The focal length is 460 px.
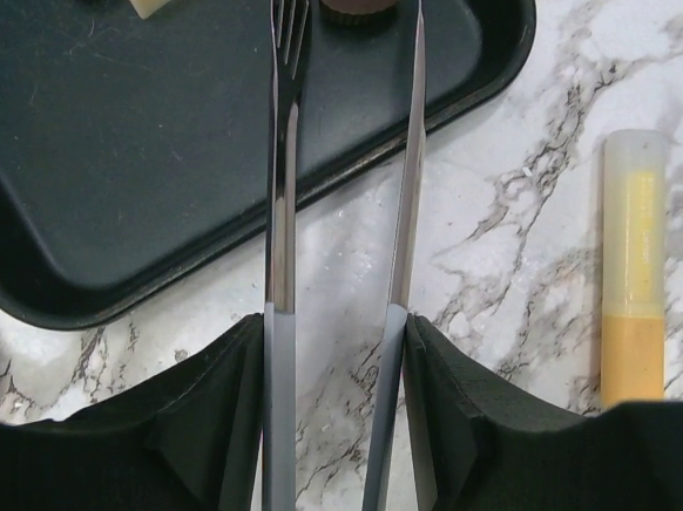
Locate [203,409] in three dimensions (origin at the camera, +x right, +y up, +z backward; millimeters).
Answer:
(-25, -28, -84)

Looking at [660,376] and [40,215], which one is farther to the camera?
[40,215]

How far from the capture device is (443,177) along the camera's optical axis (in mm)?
200

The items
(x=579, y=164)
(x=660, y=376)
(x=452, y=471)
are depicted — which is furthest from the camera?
(x=579, y=164)

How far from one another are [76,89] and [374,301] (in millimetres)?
158

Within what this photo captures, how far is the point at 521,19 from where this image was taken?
0.587 feet

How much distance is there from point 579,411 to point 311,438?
0.386 ft

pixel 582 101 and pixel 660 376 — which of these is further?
pixel 582 101

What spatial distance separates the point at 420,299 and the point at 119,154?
0.472 feet

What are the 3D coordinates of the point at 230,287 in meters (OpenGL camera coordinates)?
(-0.047, -0.014, -0.199)

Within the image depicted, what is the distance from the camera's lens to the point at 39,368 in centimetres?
19.9

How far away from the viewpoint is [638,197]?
18.5 cm

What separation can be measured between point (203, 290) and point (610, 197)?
178 mm

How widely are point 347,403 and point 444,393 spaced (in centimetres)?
12.1

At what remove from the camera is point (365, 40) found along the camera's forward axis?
20.1cm

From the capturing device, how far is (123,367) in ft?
0.65

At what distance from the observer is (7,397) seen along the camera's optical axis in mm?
199

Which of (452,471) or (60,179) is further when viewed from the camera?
(60,179)

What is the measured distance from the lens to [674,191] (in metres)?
0.20

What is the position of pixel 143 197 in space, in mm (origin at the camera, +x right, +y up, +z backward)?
(-84, 25, -199)

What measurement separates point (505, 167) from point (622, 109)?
5.9cm

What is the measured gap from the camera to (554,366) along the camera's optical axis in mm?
196

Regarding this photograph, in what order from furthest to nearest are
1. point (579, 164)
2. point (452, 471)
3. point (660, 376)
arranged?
point (579, 164)
point (660, 376)
point (452, 471)
